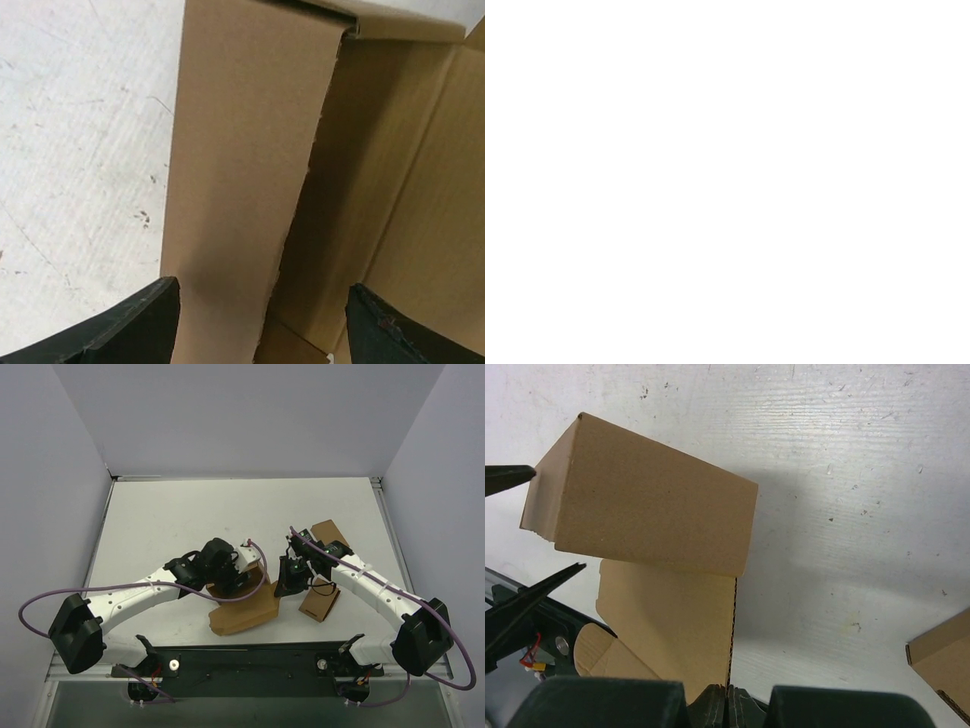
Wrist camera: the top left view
The depth of the box @ (240, 195) is 13 cm.
